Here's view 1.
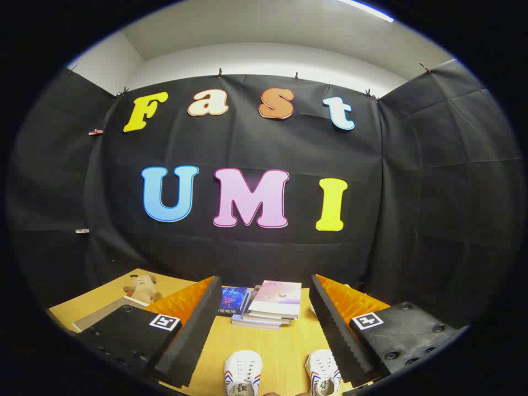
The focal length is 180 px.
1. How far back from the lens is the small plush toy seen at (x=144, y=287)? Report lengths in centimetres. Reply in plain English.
Along the camera's viewing axis, the small plush toy seen at (x=144, y=287) is 53.0 centimeters out.
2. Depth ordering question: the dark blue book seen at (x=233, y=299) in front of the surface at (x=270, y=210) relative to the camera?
yes
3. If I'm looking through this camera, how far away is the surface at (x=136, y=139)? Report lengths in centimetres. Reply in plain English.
The surface at (x=136, y=139) has a depth from the camera of 87.1 centimeters.
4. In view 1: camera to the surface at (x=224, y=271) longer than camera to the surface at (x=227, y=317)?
yes
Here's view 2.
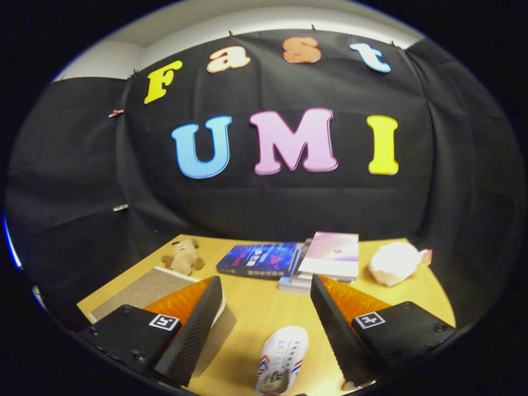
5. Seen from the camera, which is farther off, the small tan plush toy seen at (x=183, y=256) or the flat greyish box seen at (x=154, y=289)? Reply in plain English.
Comparing the small tan plush toy seen at (x=183, y=256) with the flat greyish box seen at (x=154, y=289), the object at greater depth is the small tan plush toy.
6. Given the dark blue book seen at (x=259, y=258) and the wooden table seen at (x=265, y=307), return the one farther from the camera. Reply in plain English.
Of the dark blue book seen at (x=259, y=258) and the wooden table seen at (x=265, y=307), the more distant from the viewpoint is the dark blue book.
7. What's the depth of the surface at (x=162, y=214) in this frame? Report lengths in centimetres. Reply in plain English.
The surface at (x=162, y=214) sits 100.4 centimeters from the camera.
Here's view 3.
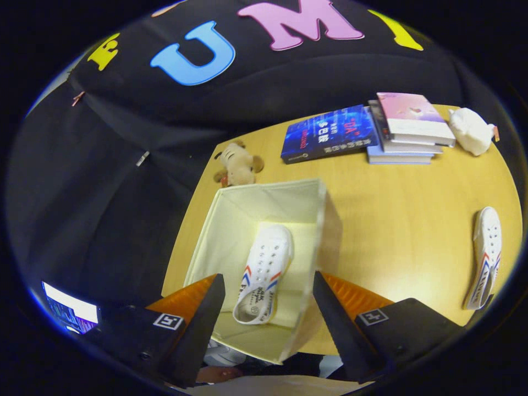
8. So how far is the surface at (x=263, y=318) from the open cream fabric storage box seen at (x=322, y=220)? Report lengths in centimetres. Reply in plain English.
The open cream fabric storage box seen at (x=322, y=220) lies at a distance from the surface at (x=263, y=318) of about 24.2 centimeters.
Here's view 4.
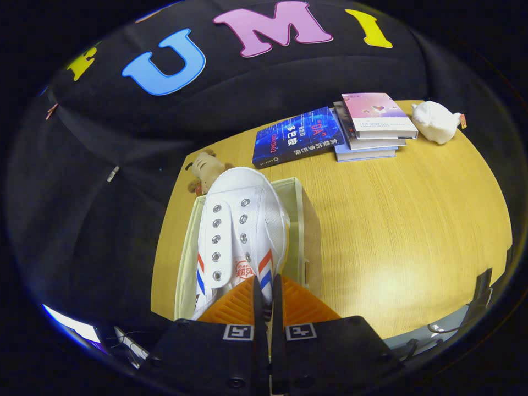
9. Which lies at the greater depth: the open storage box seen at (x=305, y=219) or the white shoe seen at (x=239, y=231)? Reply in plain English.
Out of the open storage box seen at (x=305, y=219) and the white shoe seen at (x=239, y=231), the one further from the camera is the open storage box.
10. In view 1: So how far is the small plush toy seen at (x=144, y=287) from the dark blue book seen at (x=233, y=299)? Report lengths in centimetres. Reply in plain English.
The actual distance between the small plush toy seen at (x=144, y=287) and the dark blue book seen at (x=233, y=299) is close to 39.0 centimeters.
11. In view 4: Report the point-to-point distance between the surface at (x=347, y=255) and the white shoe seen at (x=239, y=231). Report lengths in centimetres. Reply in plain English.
The surface at (x=347, y=255) and the white shoe seen at (x=239, y=231) are 26.6 centimeters apart.
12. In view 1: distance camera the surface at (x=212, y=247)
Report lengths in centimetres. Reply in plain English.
Along the camera's viewing axis, the surface at (x=212, y=247) is 85.0 centimeters out.
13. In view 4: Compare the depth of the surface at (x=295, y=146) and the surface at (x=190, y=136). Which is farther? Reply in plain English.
Ranking the surface at (x=295, y=146) and the surface at (x=190, y=136) by depth, the farther comes out as the surface at (x=190, y=136).
